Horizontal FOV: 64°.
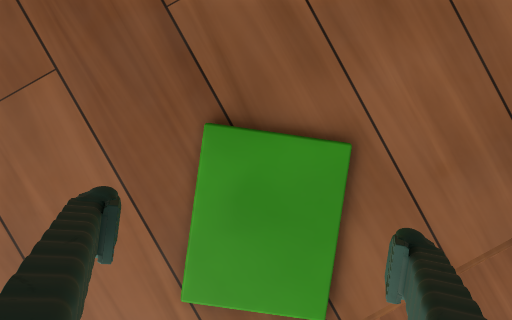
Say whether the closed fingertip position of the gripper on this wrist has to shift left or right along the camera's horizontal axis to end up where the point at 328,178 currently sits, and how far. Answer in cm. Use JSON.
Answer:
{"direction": "right", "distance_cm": 6.5}

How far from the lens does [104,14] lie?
356 mm

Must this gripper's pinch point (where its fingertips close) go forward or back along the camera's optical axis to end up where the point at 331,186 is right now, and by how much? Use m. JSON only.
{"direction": "forward", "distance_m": 0.058}

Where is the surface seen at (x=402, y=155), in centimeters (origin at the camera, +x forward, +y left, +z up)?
(36.3, -13.0, 0.4)

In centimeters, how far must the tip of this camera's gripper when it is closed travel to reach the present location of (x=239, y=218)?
6.1

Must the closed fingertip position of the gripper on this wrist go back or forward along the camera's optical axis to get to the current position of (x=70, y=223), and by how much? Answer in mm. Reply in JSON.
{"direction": "back", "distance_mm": 92}

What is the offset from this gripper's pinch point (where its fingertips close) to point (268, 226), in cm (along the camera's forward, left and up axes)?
(5.9, -1.3, -0.1)

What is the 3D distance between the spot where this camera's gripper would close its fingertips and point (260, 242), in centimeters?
6.2

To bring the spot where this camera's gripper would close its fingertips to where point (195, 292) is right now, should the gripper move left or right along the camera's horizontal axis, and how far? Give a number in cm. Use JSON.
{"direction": "left", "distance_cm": 5.1}

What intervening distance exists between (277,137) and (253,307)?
15.1cm

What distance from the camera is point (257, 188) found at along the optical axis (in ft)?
1.166

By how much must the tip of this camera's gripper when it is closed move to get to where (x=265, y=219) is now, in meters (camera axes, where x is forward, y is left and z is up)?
(0.059, -0.010, 0.006)

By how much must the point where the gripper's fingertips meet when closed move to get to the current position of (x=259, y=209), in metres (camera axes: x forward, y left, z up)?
(0.059, -0.005, 0.014)

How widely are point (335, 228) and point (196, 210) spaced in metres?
0.122

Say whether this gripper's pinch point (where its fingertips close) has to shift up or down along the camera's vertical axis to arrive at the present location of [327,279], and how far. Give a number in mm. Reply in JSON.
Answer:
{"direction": "down", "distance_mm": 48}

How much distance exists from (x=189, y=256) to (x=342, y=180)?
0.149 metres

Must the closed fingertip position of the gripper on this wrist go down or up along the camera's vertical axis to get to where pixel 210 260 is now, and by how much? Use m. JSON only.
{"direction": "down", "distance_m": 0.031}

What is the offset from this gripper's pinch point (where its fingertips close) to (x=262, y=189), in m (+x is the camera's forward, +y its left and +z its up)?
(0.058, -0.007, 0.032)

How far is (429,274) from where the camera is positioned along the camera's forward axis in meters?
0.205

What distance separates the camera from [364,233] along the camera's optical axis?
36.6 cm
